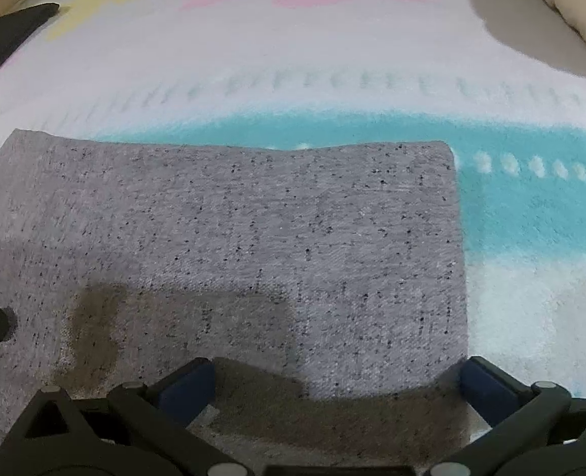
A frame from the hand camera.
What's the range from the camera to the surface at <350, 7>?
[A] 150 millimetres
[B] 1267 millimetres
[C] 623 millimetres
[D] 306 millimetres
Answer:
[D] 306 millimetres
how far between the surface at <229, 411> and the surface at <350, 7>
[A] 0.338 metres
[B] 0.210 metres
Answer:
[A] 0.338 metres
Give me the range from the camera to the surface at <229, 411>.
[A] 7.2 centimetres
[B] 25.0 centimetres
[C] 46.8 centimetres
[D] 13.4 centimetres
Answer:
[D] 13.4 centimetres
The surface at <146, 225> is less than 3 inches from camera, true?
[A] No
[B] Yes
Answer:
[A] No
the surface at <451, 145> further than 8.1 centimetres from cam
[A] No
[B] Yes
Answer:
[B] Yes
